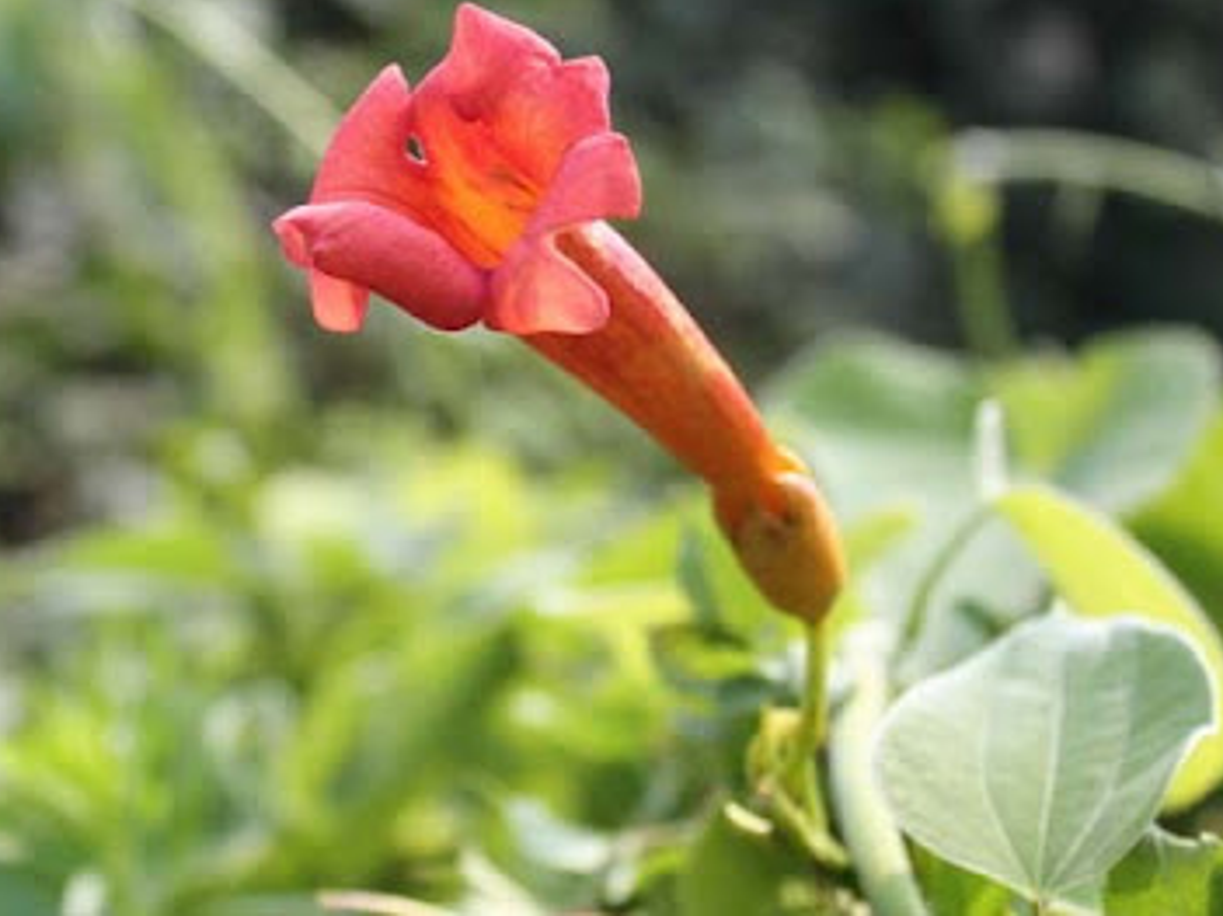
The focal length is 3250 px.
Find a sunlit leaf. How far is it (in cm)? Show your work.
Location: (1047, 750)
Opposite edges: (900, 823), (1203, 670)
Apparent size = sqrt((1203 - 900)^2 + (823 - 670)^2) = 339 px
True size: about 3.2 cm
Distance = focal length * true size / apparent size = 3250 * 3.2 / 339 = 30.7 cm
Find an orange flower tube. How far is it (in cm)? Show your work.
Location: (548, 269)
Opposite edges: (367, 88), (841, 583)
Apparent size = sqrt((841 - 367)^2 + (583 - 88)^2) = 685 px
True size: about 6.8 cm
Distance = focal length * true size / apparent size = 3250 * 6.8 / 685 = 32.3 cm
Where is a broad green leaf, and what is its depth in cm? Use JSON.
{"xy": [1144, 593], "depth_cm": 35.5}
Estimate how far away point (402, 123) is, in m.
0.325
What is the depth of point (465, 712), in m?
0.447
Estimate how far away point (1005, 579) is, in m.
0.398
